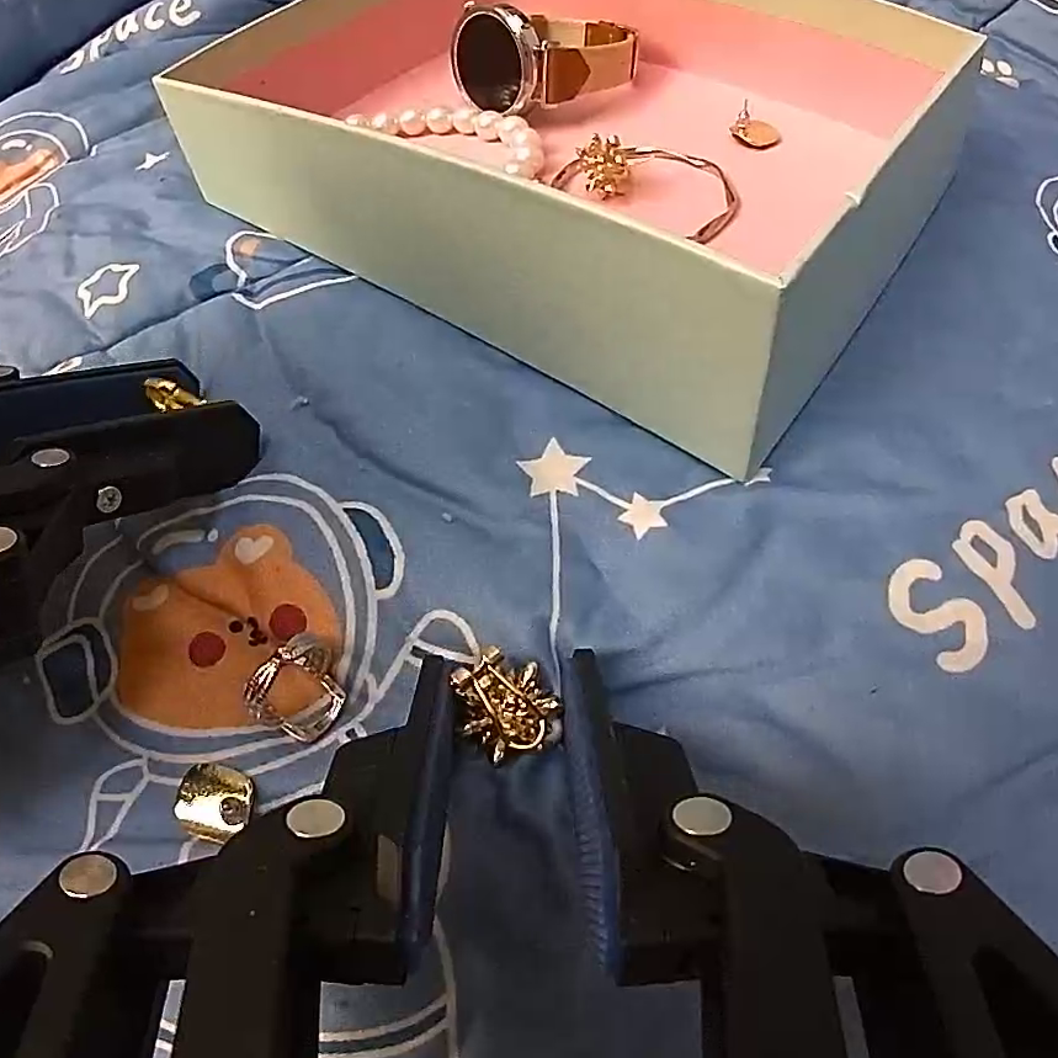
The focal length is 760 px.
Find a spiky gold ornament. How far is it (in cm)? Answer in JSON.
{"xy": [509, 713], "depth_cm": 11.7}
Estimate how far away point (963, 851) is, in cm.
9.2
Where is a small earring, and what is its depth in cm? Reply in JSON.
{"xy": [755, 134], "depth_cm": 20.6}
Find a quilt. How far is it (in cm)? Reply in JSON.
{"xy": [1008, 514], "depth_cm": 12.5}
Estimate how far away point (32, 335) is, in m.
0.189
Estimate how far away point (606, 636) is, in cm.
12.4
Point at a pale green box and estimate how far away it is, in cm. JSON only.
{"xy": [515, 255], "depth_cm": 13.7}
